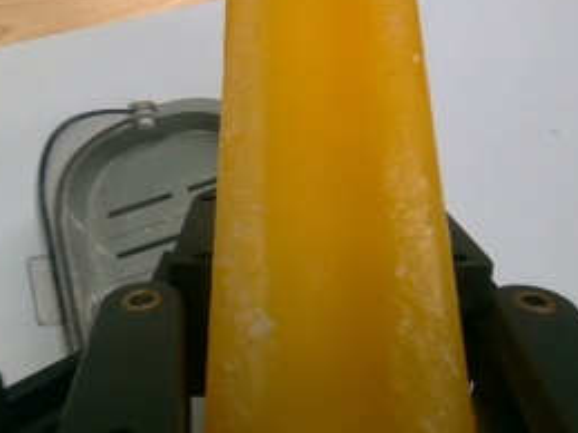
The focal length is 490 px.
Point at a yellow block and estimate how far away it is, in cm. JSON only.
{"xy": [340, 418], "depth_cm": 6.6}
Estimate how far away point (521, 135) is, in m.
0.263
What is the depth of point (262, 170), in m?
0.079
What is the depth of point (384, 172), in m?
0.079
